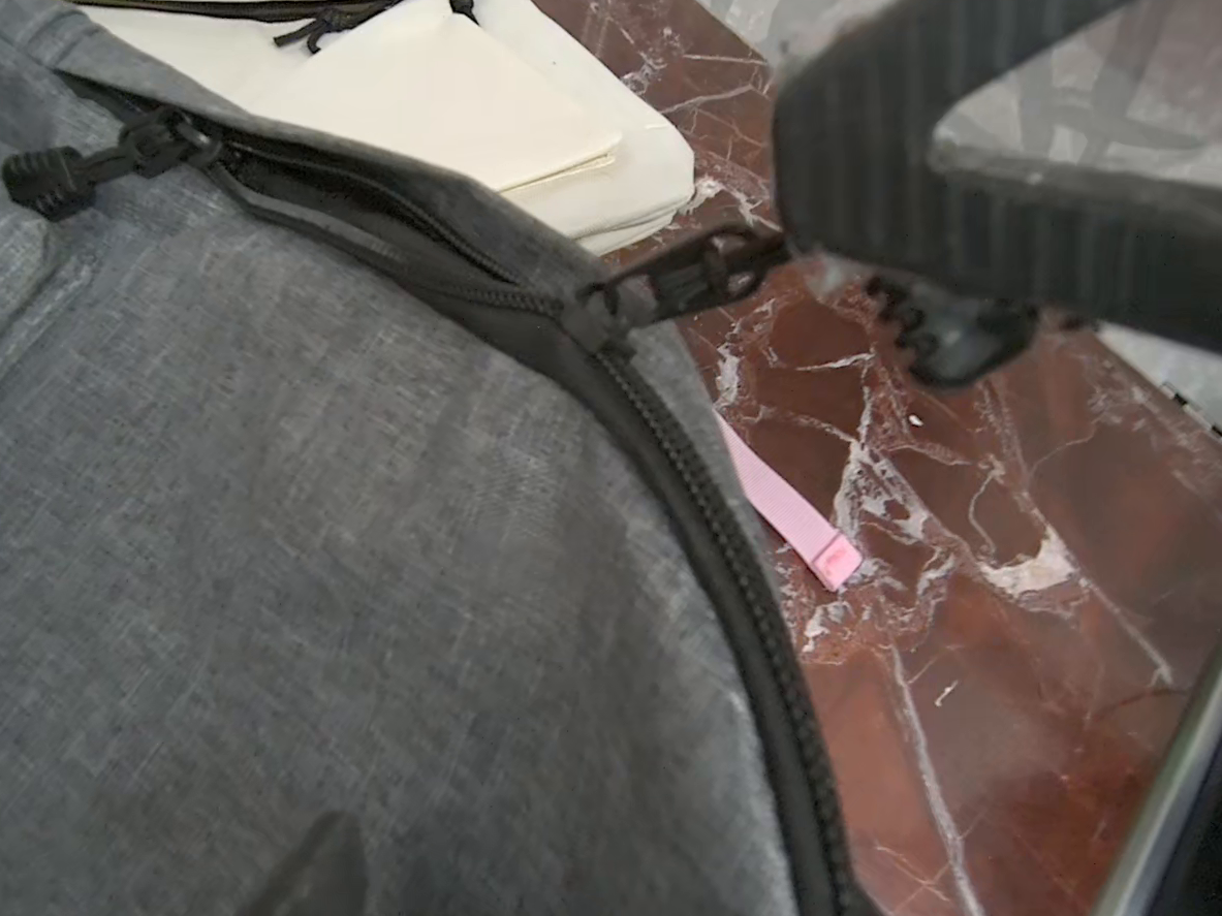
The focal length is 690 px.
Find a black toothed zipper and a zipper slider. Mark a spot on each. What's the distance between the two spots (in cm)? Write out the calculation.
Black toothed zipper: pixel (243, 156), depth ≈ 15.5 cm
Zipper slider: pixel (50, 178), depth ≈ 15.3 cm
Offset in the image plane ≈ 4.2 cm
Depth offset = 15.5 − 15.3 = 0.2 cm
Total distance = √(offset in the image plane² + depth offset²) = √(4.2² + 0.2²) = 4.2 cm
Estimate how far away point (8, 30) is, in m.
0.163
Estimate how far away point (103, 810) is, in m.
0.113
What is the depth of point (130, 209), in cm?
15.9
